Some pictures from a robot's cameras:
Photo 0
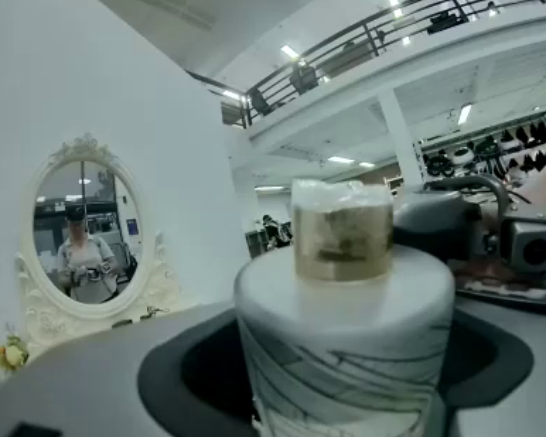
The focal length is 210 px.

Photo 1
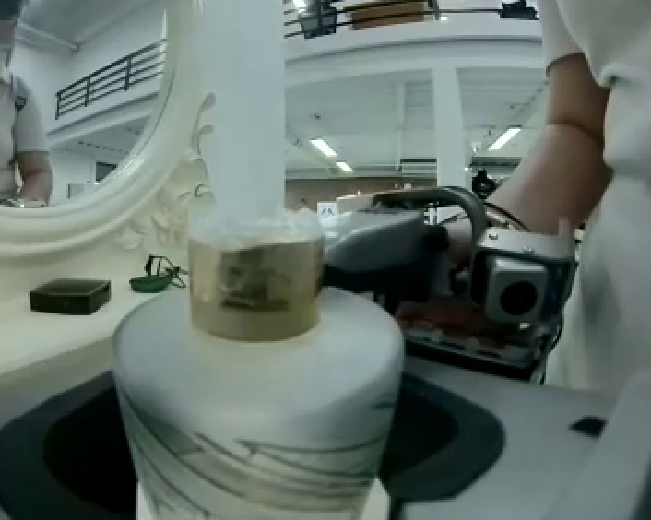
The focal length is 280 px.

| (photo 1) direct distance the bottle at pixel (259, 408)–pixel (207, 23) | 0.59 m |
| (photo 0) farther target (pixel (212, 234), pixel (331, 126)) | pixel (331, 126) |
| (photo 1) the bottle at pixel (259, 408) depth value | 0.07 m |
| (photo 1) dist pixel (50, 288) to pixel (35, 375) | 0.10 m |
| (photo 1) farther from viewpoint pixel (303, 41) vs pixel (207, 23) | pixel (303, 41) |
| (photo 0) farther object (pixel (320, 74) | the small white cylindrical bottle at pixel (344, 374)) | pixel (320, 74) |
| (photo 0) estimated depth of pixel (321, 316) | 0.06 m |
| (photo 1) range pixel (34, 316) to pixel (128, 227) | 0.17 m |
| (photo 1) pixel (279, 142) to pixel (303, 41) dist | 2.42 m |
